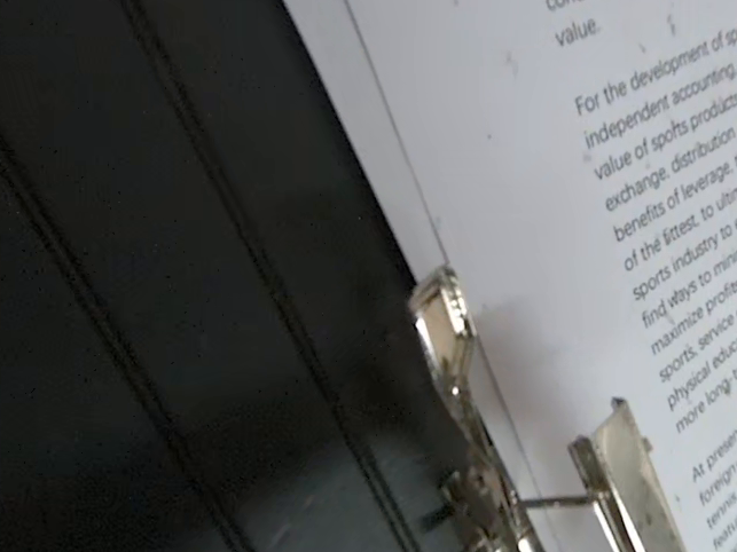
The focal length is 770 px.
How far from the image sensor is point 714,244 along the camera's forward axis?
0.142 metres

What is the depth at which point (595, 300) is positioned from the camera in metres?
0.131

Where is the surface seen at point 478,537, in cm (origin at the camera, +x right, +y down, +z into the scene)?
(1.8, 4.0, 12.5)

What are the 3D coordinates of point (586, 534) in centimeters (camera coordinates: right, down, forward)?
(3.9, 4.4, 13.3)

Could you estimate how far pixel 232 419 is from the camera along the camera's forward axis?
0.113 meters

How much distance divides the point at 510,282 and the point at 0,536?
0.236ft

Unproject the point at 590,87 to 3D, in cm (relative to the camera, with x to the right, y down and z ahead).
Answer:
(3.8, -3.0, 12.9)

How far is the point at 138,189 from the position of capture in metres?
0.108

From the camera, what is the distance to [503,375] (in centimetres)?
12.5

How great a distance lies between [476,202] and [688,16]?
57mm

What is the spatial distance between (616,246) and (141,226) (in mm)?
74

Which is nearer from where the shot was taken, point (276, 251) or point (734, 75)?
point (276, 251)

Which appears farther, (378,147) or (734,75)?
(734,75)

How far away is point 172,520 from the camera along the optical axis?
11.1 centimetres

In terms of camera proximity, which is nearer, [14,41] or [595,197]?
[14,41]

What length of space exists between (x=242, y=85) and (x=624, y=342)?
0.242 ft

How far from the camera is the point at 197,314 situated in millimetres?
111

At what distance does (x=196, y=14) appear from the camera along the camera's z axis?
109 millimetres

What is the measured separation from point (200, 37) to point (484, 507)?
76 millimetres

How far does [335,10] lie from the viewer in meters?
0.113
